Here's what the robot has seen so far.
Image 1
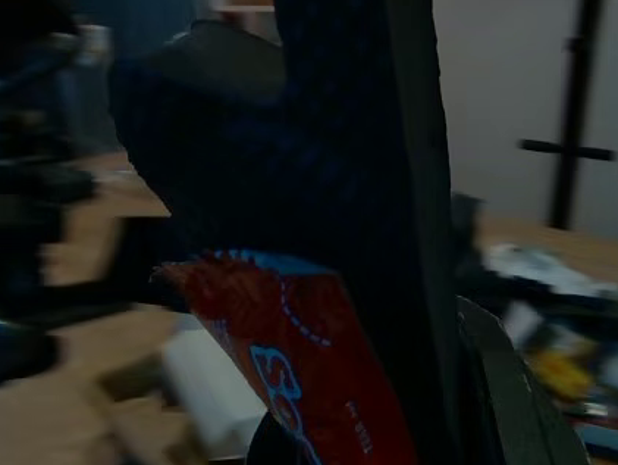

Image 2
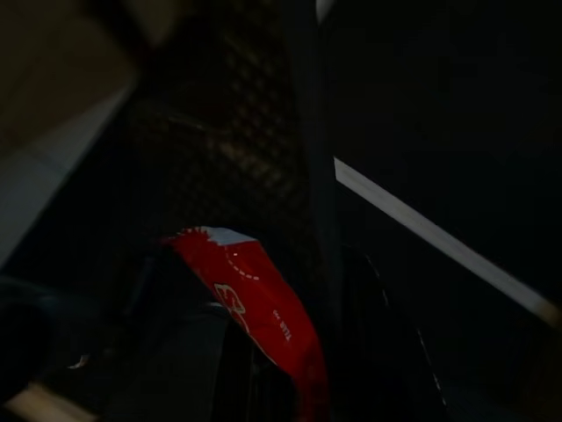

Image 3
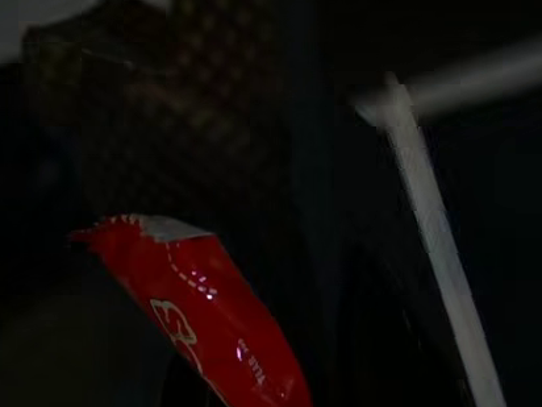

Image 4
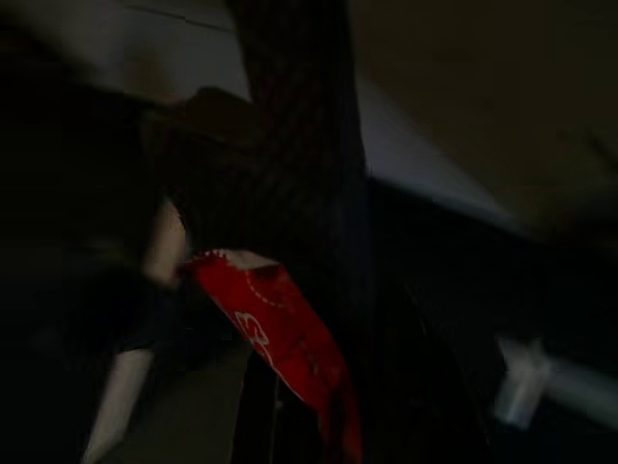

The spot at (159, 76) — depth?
804mm
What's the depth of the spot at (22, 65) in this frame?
904mm
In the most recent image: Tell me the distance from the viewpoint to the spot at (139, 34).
830mm
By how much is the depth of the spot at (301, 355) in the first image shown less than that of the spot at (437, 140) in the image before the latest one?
546mm
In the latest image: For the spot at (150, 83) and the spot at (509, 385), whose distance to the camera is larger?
the spot at (150, 83)
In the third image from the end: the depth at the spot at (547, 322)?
605mm
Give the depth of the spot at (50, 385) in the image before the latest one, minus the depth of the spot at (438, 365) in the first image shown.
59mm
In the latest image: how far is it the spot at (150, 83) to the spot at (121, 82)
73mm
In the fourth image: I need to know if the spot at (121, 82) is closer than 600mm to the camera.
no
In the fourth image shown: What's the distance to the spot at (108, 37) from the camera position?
852mm
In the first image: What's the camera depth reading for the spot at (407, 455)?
66mm
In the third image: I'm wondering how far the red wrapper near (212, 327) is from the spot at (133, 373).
46mm
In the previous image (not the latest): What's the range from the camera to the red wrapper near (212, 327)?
67mm
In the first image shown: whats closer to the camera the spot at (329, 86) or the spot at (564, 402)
the spot at (329, 86)
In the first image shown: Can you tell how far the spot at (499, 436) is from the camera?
64mm
